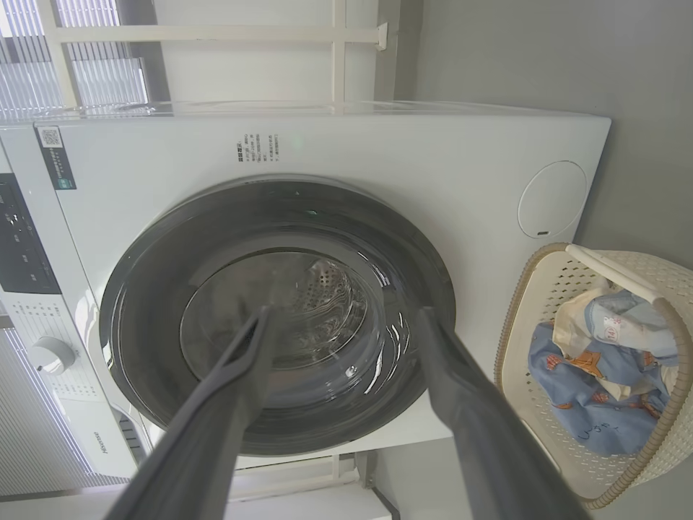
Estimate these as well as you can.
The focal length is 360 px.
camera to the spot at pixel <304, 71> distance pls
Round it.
I'd estimate 106cm.

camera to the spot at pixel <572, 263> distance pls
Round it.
I'd estimate 44cm.

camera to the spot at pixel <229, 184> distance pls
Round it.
I'd estimate 36cm.

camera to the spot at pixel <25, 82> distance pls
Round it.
I'd estimate 92cm.

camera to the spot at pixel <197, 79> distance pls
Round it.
I'd estimate 101cm.

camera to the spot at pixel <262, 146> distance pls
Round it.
I'd estimate 37cm.

